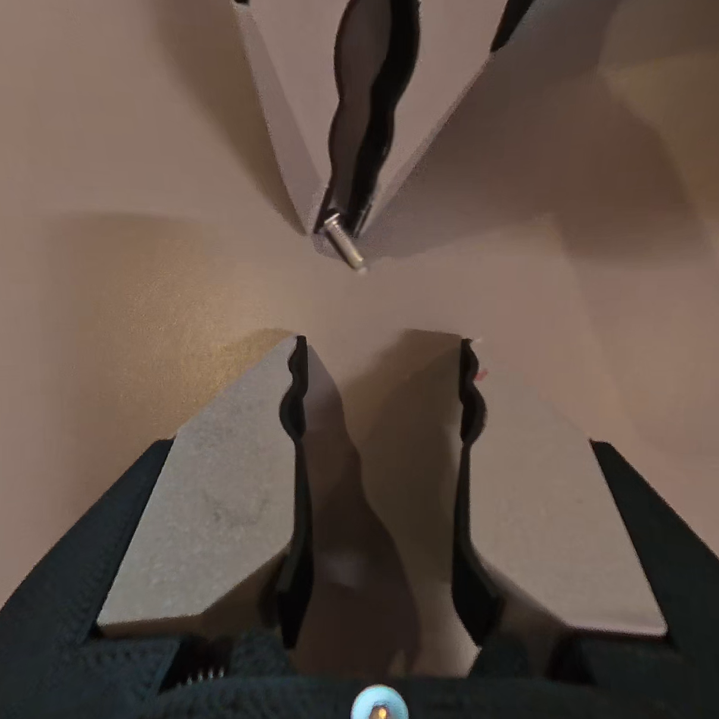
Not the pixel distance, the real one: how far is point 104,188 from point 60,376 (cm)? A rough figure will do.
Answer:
roughly 7 centimeters
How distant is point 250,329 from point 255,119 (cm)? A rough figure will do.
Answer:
roughly 8 centimeters
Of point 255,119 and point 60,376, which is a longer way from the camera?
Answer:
point 255,119
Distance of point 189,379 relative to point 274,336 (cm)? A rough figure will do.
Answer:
roughly 3 centimeters
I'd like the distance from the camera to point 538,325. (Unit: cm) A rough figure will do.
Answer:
roughly 16 centimeters
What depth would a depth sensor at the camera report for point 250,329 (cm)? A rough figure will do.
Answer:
roughly 16 centimeters
